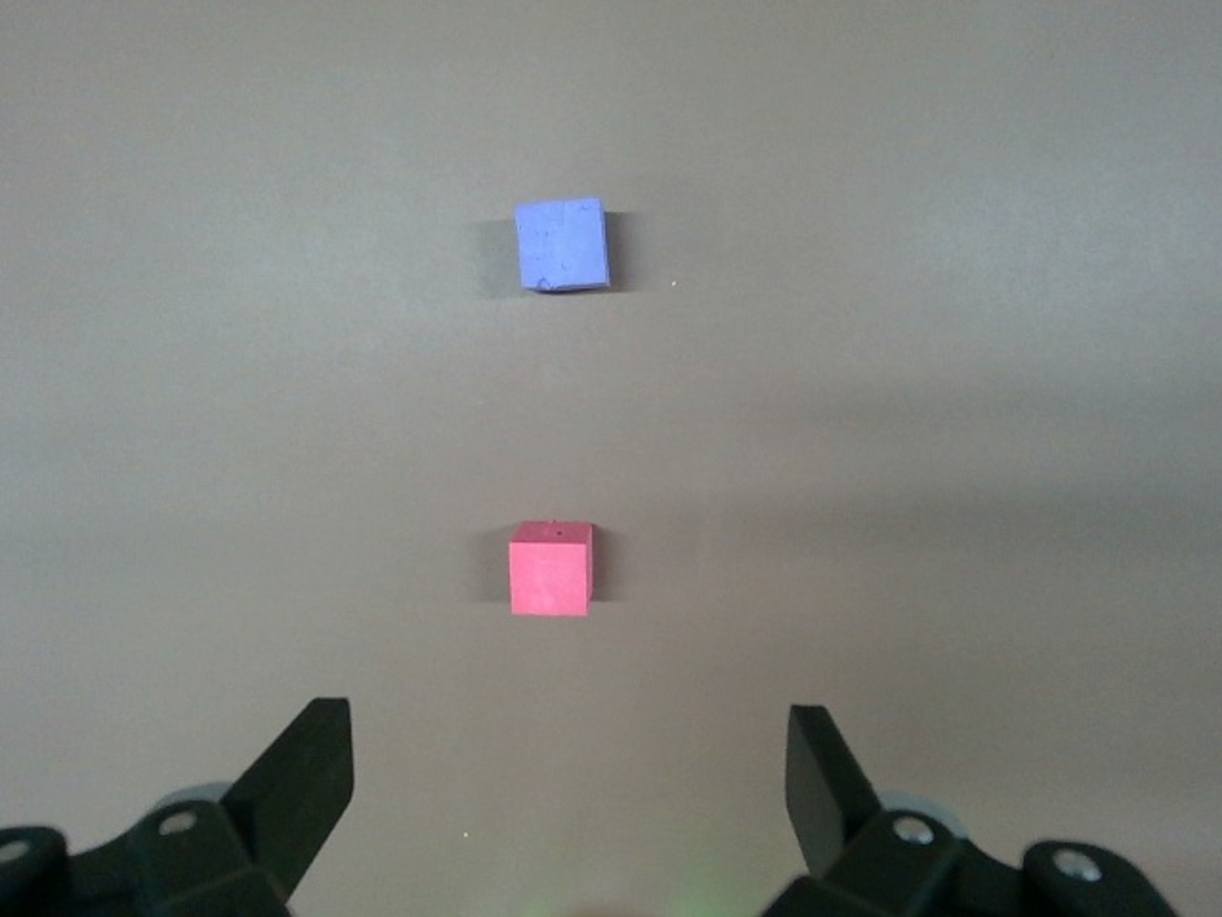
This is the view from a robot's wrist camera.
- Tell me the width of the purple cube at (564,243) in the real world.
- 6.2 centimetres
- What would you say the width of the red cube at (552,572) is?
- 6.5 centimetres
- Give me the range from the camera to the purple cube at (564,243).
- 52.5 centimetres
